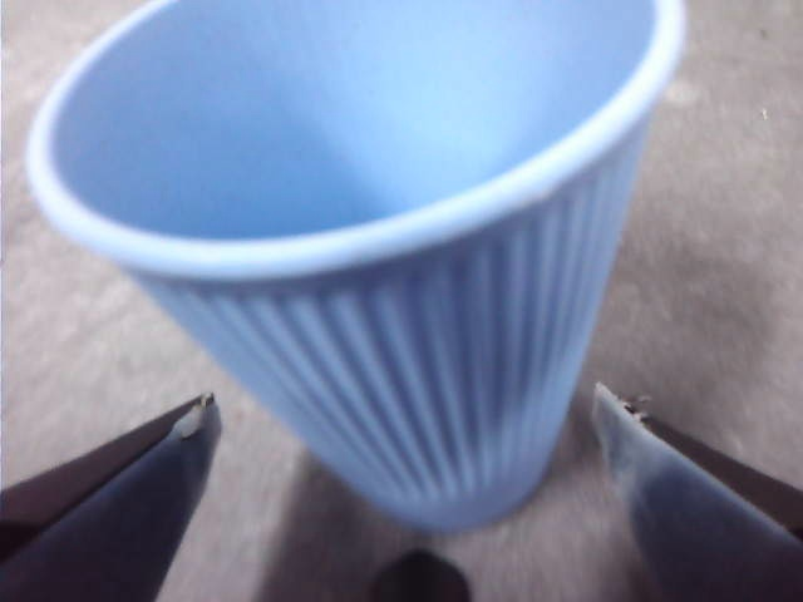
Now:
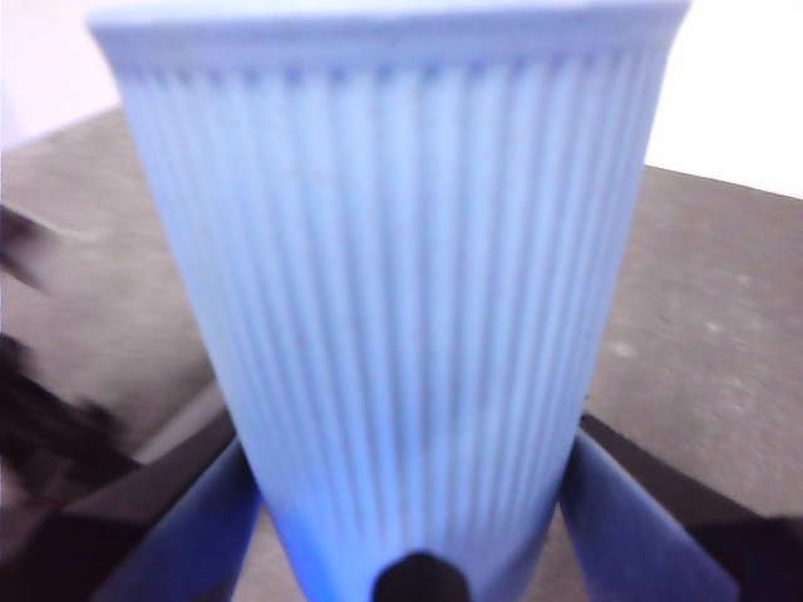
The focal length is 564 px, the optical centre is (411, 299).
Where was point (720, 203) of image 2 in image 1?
out of view
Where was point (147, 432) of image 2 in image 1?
out of view
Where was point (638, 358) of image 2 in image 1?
[722, 109]
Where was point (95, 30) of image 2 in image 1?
moved
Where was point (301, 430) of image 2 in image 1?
moved
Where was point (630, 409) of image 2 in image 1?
[703, 199]
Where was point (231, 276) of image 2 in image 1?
moved
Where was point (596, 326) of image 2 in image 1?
moved
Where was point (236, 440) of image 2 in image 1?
on the gripper
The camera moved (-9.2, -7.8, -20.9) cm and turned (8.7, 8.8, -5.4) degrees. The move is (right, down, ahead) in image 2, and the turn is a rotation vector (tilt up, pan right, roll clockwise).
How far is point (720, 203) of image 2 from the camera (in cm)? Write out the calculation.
In image 1: out of view, so can't triangulate
Depth ~ 65.0 cm
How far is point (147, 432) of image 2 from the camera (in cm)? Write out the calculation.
In image 1: out of view, so can't triangulate
Depth ~ 40.6 cm
